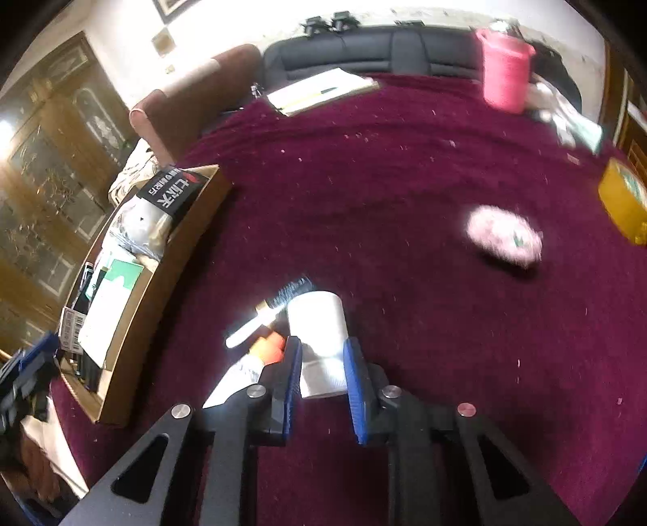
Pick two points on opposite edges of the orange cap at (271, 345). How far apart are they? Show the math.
Real size ≈ 2.0 cm
Opposite edges: (261, 360), (279, 334)
Size in the image = √((279 − 261)² + (360 − 334)²) = 32 px
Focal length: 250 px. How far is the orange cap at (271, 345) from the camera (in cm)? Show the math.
Depth = focal length × real size / size in the image = 250 × 2.0 / 32 = 15.6 cm
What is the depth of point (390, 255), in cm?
17.9
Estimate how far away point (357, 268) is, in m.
0.18
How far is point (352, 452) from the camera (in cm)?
11.8
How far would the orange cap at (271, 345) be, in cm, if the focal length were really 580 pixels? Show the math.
Depth = focal length × real size / size in the image = 580 × 2.0 / 32 = 36.2 cm
